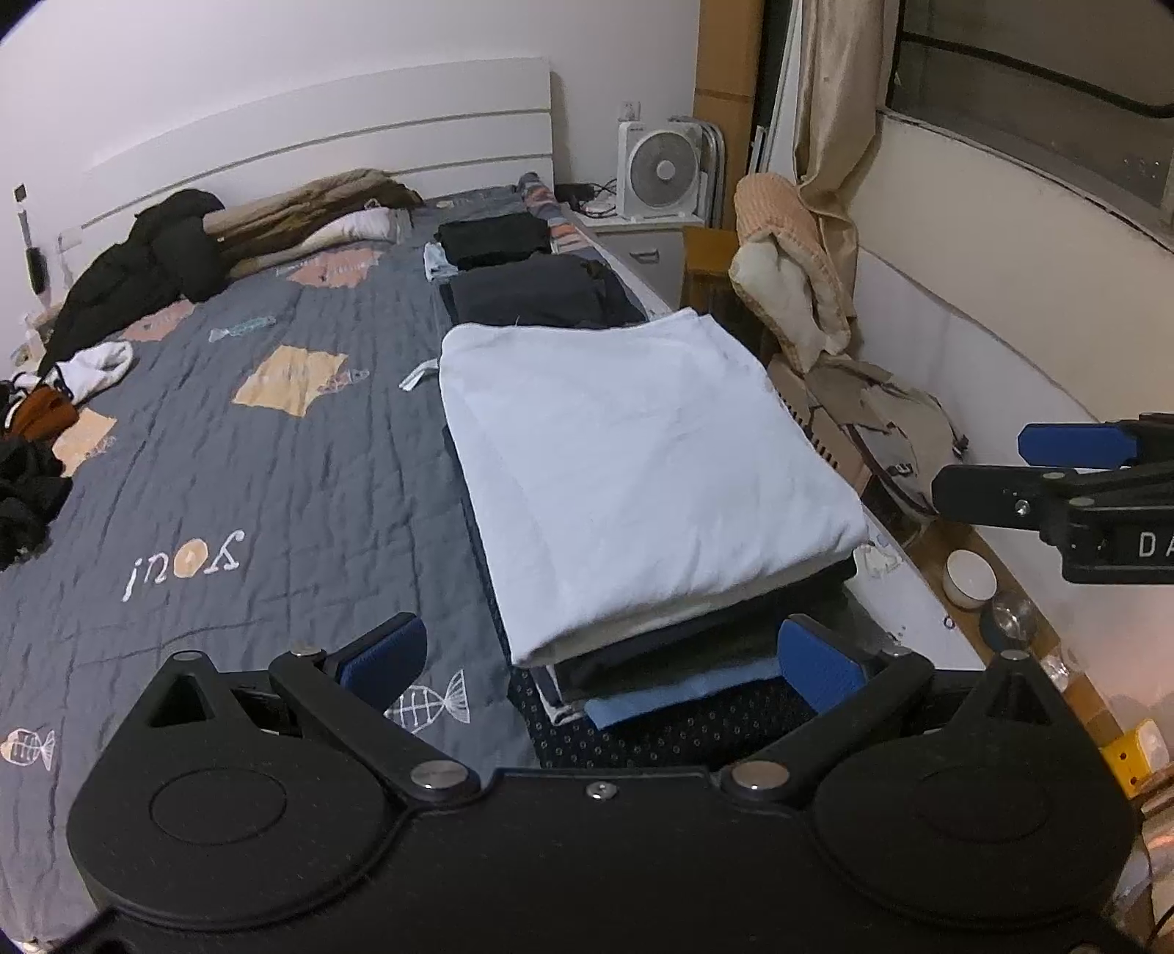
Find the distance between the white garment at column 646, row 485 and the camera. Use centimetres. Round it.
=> About 37 centimetres.
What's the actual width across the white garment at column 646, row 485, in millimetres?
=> 254 millimetres wide.
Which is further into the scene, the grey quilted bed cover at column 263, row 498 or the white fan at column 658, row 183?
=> That's the white fan.
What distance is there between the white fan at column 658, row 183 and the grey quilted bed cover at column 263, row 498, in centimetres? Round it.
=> I'd say 150 centimetres.
